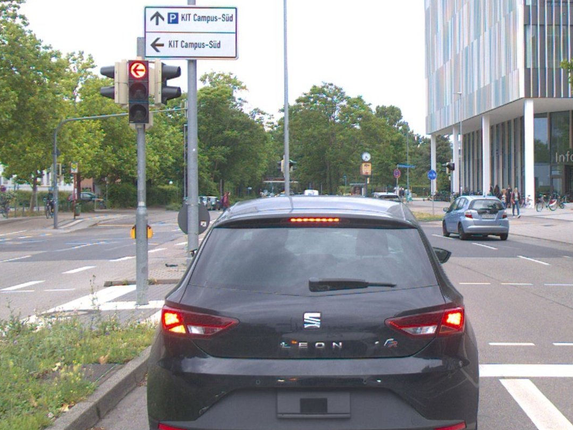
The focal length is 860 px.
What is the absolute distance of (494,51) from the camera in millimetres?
72406

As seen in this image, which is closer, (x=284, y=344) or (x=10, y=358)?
(x=284, y=344)

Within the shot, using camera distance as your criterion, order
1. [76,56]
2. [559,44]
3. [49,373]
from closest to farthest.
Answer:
[49,373] < [559,44] < [76,56]

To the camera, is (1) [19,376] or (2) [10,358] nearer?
(1) [19,376]

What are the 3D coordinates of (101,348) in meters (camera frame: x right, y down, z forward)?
(-1.55, 1.07, 7.48)

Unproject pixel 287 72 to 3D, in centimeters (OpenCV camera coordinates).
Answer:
(4, -668, 4238)

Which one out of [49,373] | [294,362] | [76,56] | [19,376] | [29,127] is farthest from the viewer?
[76,56]

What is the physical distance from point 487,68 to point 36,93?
140 feet

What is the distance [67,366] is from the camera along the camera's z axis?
7.20 m

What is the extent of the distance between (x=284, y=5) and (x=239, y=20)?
2693 centimetres

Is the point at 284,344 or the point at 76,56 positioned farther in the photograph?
the point at 76,56

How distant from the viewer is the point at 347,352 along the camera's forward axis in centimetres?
405

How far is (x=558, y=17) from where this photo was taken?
212 feet

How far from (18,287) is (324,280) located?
1262cm

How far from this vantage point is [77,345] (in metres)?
7.88

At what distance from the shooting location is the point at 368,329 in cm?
405

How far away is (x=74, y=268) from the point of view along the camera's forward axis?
19724 mm

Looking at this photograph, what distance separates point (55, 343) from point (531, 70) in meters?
61.9

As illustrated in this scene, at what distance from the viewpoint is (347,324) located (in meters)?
4.02

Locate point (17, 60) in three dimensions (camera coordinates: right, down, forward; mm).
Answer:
(-13227, -7266, 43676)

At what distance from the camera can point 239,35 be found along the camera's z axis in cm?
1606

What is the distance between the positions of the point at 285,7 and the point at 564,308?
3307cm

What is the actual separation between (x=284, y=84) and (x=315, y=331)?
38835mm
